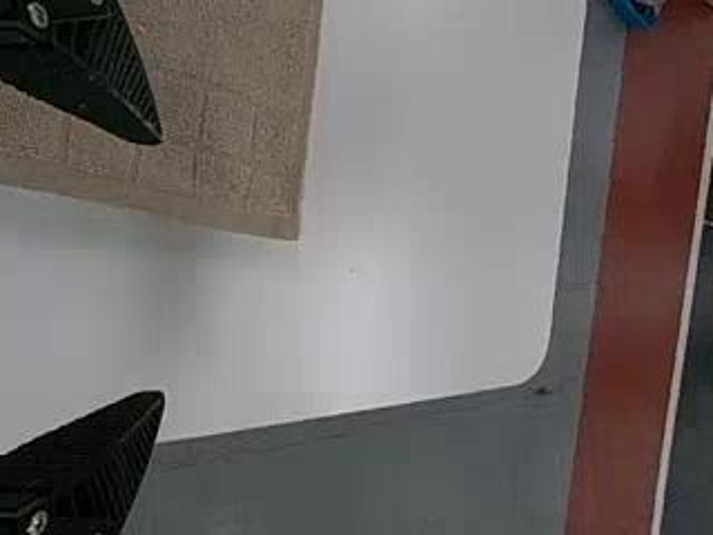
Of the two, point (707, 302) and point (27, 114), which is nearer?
point (27, 114)

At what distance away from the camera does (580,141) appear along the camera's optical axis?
1.800 metres

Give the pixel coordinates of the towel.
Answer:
[232,123]

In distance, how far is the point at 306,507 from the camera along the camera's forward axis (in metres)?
1.295

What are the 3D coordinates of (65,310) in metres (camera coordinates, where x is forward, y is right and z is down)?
(0.233, -0.141, 0.021)

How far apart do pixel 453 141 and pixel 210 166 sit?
18.8 centimetres

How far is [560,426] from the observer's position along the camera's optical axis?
195.5 centimetres

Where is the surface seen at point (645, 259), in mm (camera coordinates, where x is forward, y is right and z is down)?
(2194, 1314, -36)

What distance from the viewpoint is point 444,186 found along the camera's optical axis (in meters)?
0.362

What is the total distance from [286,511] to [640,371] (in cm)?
186.6

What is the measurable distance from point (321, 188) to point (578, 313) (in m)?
1.874

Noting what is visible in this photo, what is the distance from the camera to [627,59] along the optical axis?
191.9 centimetres

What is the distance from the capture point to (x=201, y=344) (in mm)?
272

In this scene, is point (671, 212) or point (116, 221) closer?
point (116, 221)

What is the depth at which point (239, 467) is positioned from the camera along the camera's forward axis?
45.97 inches

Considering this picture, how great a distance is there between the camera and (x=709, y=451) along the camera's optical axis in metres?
2.955

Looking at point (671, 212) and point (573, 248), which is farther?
point (671, 212)

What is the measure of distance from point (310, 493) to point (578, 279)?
129.2 centimetres
